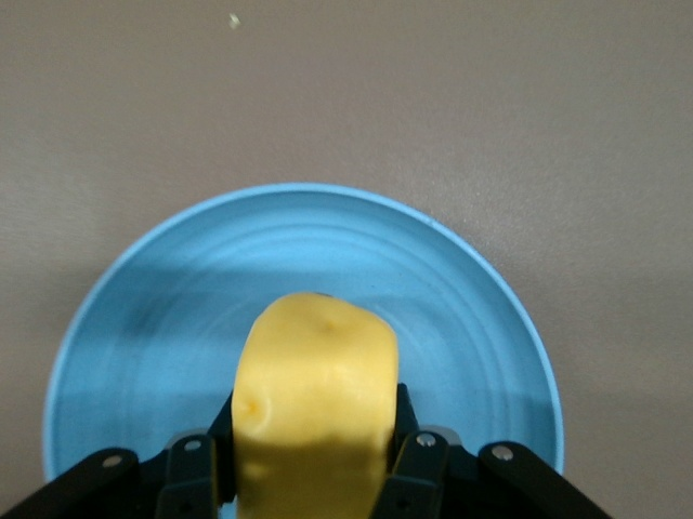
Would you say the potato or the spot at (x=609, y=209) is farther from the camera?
spot at (x=609, y=209)
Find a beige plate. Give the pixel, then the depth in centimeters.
not in the image
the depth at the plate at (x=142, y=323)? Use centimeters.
17.0
